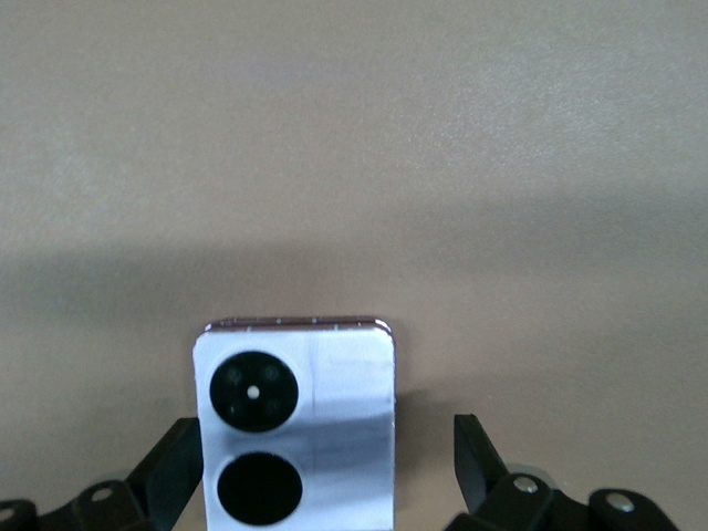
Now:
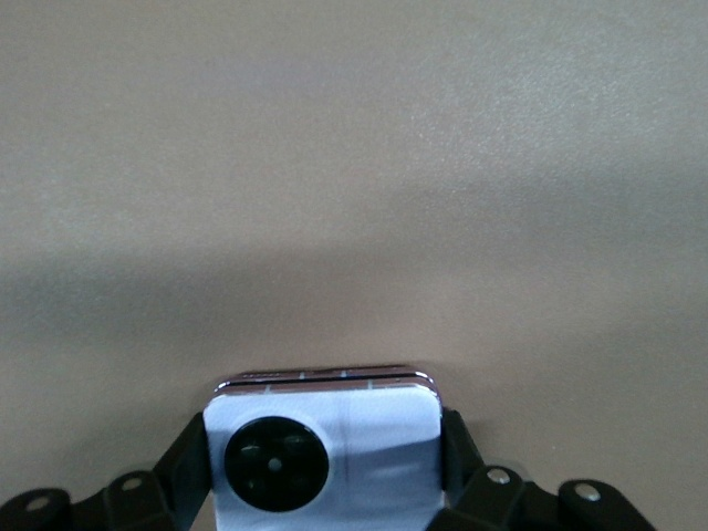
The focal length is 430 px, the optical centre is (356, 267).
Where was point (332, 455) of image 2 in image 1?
[302, 384]
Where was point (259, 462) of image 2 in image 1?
[239, 390]
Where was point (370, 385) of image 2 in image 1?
[336, 327]
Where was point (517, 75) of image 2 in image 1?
[477, 71]
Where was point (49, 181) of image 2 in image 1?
[67, 137]
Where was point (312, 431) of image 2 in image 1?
[285, 364]
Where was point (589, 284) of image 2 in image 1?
[530, 255]
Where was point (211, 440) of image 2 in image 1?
[198, 372]
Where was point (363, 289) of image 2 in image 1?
[337, 247]
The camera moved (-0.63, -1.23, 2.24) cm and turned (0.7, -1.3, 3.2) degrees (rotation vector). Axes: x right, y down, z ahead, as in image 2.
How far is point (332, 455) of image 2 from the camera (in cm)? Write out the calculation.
Same point in image 1: (302, 384)
Lens distortion: small
Corrected for the turn = (302, 384) rotated by (-0.7, 1.3, -3.2) degrees = (318, 392)
Disparity in y = 392 - 455 = -63 px
Pixels from centre = 392 - 267 = 125 px
Depth = (focal length * move down - pixels from centre * move ahead) / disparity = (430 * (-1.23) - 125 * 2.24) / (-63) = (-528.9 - 280) / (-63) = -808.9 / (-63) = 12.8 cm
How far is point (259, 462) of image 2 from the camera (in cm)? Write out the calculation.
Same point in image 1: (239, 390)
Lens distortion: small
Corrected for the turn = (239, 390) rotated by (-0.7, 1.3, -3.2) degrees = (256, 401)
Disparity in y = 401 - 462 = -61 px
Pixels from centre = 401 - 267 = 134 px
Depth = (focal length * move down - pixels from centre * move ahead) / disparity = (430 * (-1.23) - 134 * 2.24) / (-61) = (-528.9 - 300.16) / (-61) = -829.06 / (-61) = 13.6 cm
